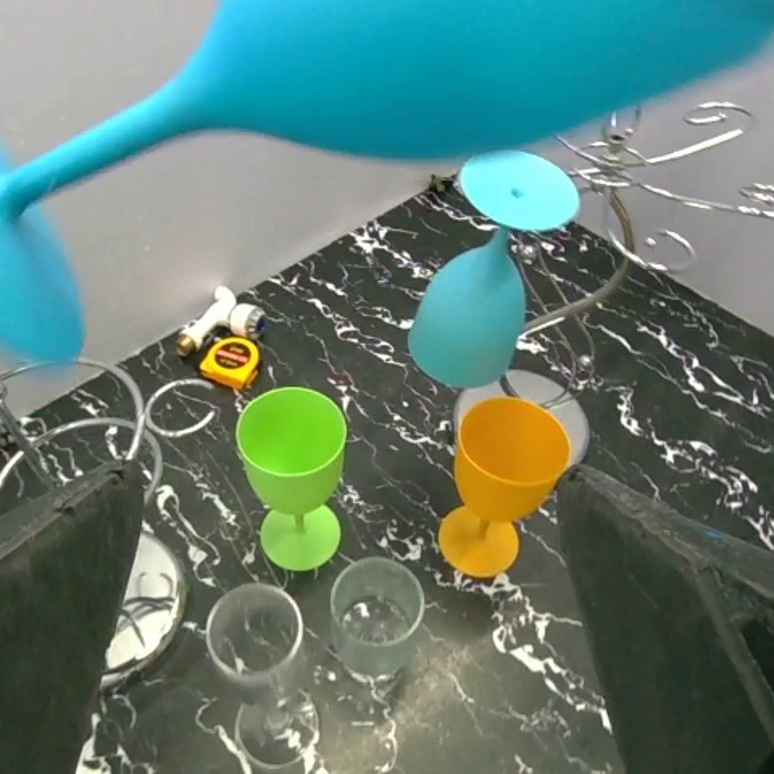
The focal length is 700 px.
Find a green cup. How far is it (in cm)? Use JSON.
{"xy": [292, 423], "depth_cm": 55.8}
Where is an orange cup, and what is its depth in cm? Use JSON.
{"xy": [510, 436], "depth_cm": 56.2}
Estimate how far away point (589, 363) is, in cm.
80.4
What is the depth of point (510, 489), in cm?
51.2
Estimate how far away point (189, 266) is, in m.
0.789
